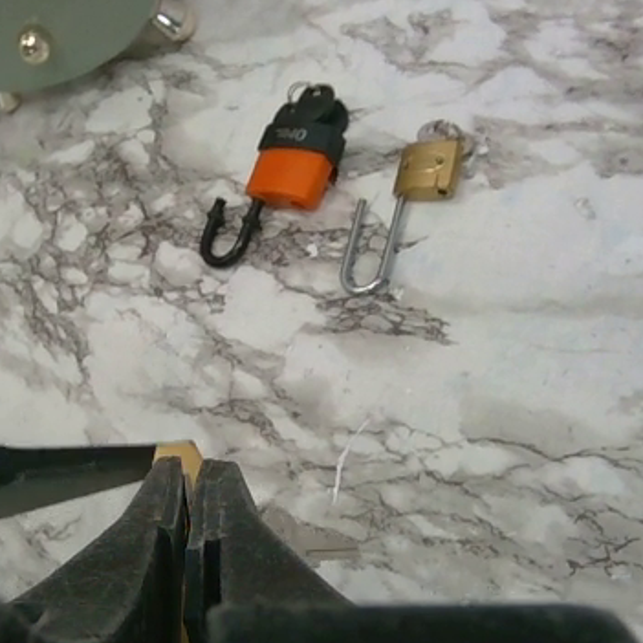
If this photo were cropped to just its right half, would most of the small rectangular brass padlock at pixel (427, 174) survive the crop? yes
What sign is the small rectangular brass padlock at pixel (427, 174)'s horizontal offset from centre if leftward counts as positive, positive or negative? negative
